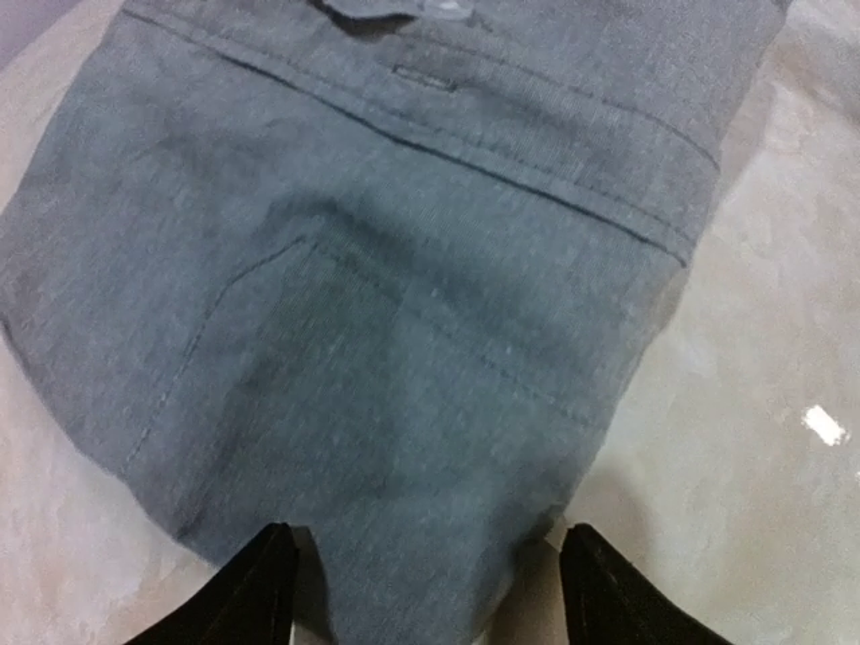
### Work out whether, in its camera frame, the gripper shifts up or down to point straight at the grey trousers at [403, 336]. Reply in plain English.
Up in the wrist-cam view.

### How far must you still advance to be level with the grey trousers at [403, 336], in cm? Reply in plain English.
Roughly 4.2 cm ahead of the tips.

